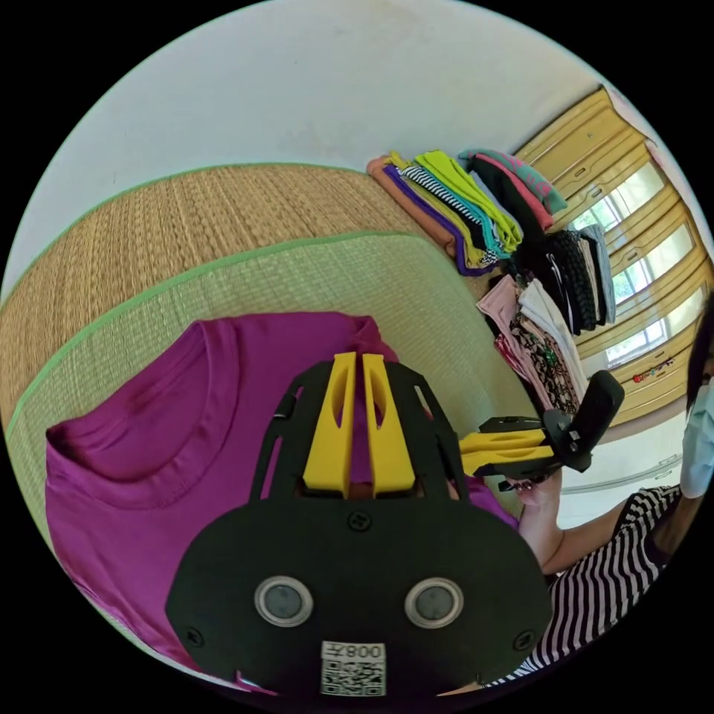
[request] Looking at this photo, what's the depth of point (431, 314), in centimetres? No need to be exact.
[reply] 37cm.
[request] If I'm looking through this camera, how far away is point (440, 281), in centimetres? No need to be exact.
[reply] 44cm.
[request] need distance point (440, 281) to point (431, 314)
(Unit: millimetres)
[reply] 130mm.
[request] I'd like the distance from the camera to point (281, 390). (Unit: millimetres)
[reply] 205mm.
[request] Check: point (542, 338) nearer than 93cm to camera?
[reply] Yes.
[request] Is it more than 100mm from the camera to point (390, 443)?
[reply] No.
